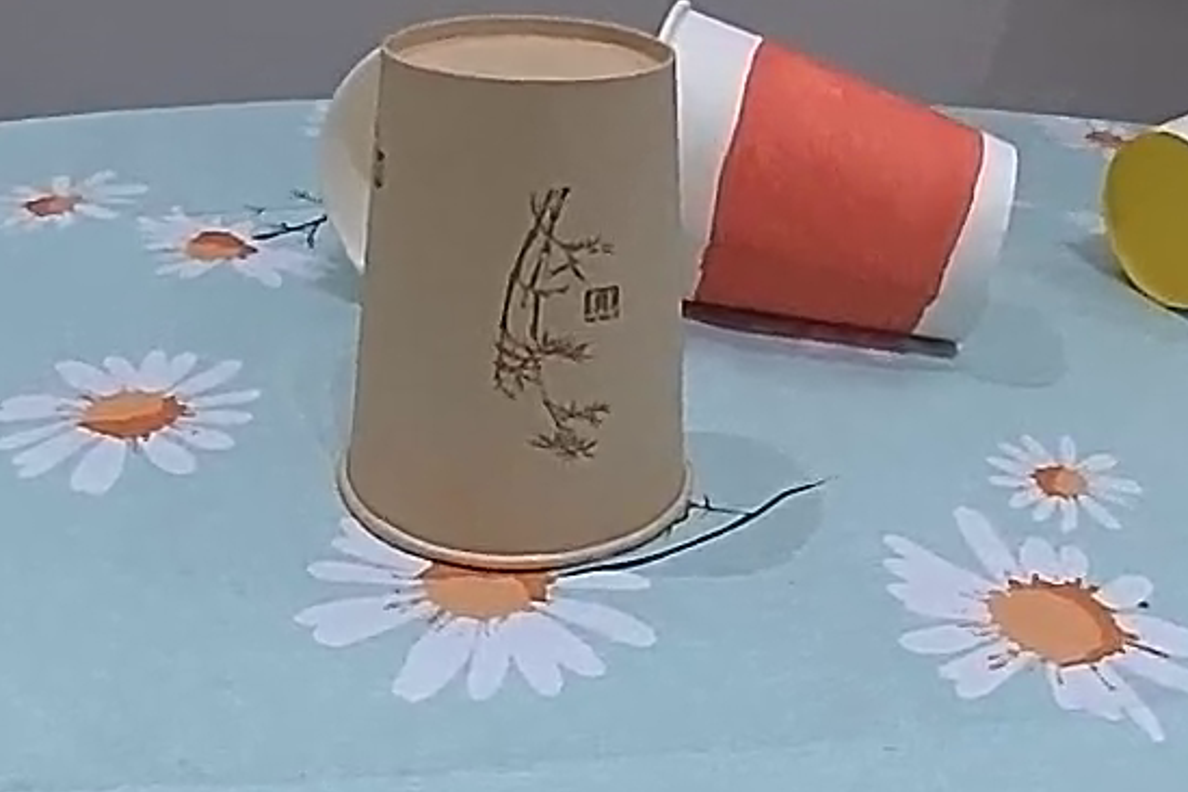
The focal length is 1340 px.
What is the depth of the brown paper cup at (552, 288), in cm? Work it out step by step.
Actual size: about 5.8 cm
Edge pixels: (358, 299), (691, 281)
Size in pixels = sqrt((691 - 358)^2 + (299 - 281)^2) = 333 px
Depth = focal length * actual size / size in pixels = 1340 * 5.8 / 333 = 23.3 cm
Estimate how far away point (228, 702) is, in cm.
20.8
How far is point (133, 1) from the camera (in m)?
0.94
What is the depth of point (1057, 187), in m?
0.43
